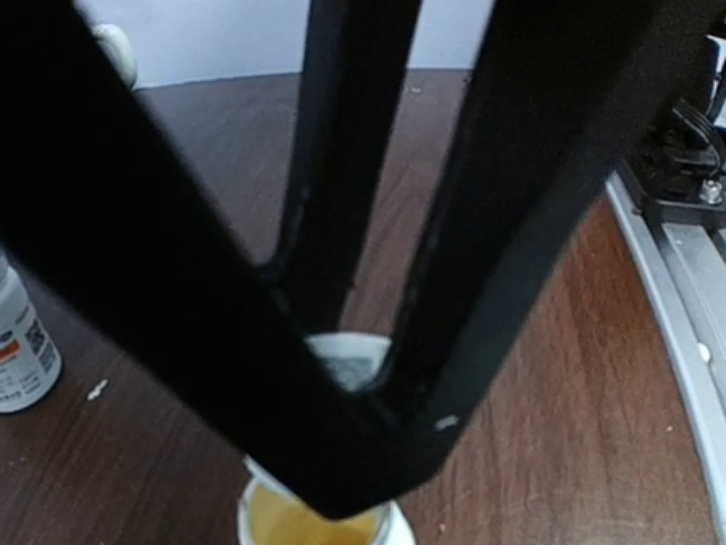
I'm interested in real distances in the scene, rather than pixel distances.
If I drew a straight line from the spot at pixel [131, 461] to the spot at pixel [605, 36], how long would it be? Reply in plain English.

That's roughly 14.8 centimeters.

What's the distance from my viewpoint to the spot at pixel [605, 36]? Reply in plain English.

It's roughly 3.4 centimeters from the lens.

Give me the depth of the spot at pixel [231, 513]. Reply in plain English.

It's 12.2 centimeters away.

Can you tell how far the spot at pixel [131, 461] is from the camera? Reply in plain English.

13.6 centimeters or so.

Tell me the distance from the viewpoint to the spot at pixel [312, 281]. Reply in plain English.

Looks like 8.1 centimeters.

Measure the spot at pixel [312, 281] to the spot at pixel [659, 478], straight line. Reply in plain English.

Somewhere around 10.6 centimeters.

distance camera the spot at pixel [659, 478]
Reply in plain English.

Close to 12.0 centimeters.

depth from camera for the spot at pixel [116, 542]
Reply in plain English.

About 11.4 centimeters from the camera.

